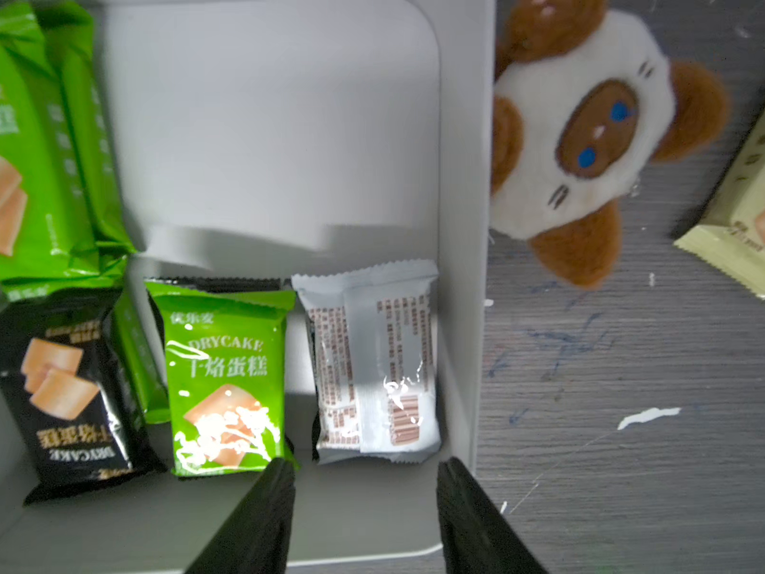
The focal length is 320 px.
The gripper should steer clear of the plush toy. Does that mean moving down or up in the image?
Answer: down
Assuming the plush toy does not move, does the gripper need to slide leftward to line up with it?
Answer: No
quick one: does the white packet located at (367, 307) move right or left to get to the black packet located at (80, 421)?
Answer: left
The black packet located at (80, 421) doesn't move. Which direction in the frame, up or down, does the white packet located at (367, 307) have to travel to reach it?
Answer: down
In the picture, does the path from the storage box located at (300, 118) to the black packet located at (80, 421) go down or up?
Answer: down
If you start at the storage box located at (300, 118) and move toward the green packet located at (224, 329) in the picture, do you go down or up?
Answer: down
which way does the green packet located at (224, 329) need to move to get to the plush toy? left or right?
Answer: right
